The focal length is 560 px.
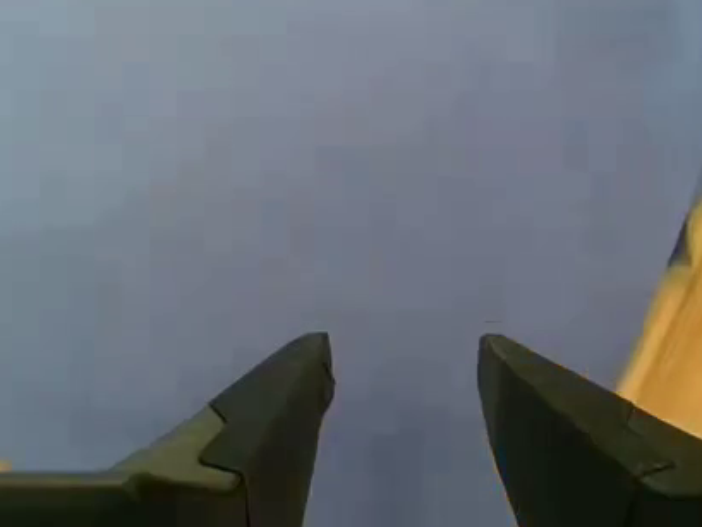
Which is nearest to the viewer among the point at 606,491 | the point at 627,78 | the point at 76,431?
the point at 606,491

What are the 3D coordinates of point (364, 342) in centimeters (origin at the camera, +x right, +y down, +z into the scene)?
(0.3, 2.0, 14.1)

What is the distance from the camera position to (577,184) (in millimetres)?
165

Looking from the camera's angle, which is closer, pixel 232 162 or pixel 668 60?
pixel 232 162

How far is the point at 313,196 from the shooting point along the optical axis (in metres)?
0.145

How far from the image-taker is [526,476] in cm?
8.4

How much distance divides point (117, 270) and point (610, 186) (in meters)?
0.140

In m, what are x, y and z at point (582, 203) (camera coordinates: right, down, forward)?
(0.068, -0.018, 0.164)

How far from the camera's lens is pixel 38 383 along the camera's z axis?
0.122m

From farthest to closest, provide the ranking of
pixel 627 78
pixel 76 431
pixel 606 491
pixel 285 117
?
pixel 627 78 > pixel 285 117 > pixel 76 431 > pixel 606 491

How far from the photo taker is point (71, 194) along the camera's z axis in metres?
0.131

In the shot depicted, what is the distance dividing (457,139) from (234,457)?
12.1 cm

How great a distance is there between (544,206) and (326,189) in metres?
0.064

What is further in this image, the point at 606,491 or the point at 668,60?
the point at 668,60

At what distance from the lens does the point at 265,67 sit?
14.9 cm

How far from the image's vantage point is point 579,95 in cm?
17.1

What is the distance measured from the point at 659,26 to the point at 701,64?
0.019 m

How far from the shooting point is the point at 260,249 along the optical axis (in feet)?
0.457

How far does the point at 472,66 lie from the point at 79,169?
112mm

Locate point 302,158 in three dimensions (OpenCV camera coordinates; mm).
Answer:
(-13, -28, 147)

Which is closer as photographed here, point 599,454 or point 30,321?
point 599,454

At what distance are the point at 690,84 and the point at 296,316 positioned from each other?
152 mm

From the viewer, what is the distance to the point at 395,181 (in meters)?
0.151
